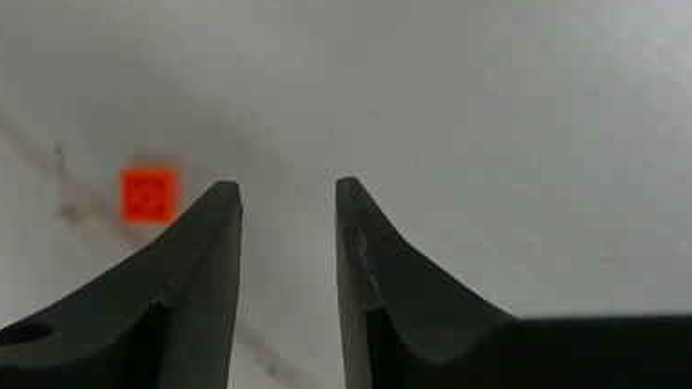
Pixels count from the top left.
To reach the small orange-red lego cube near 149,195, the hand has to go left.
